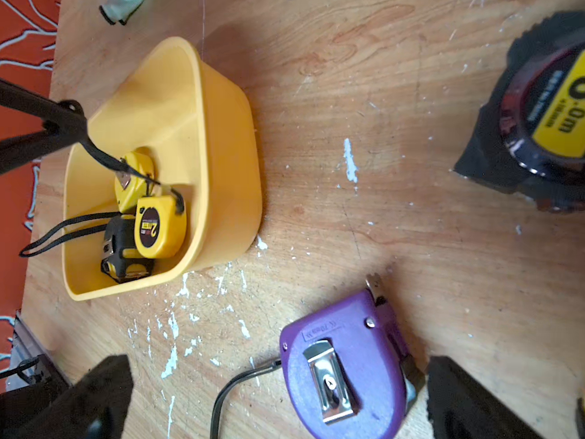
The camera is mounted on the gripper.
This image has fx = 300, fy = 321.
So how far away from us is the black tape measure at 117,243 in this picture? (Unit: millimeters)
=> 294 mm
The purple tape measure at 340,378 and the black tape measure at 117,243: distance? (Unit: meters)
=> 0.248 m
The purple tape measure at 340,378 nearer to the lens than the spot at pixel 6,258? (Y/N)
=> Y
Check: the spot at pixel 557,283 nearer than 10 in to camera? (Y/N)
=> Y
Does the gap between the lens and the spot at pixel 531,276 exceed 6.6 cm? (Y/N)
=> Y
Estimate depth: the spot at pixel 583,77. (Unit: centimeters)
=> 10.2 cm
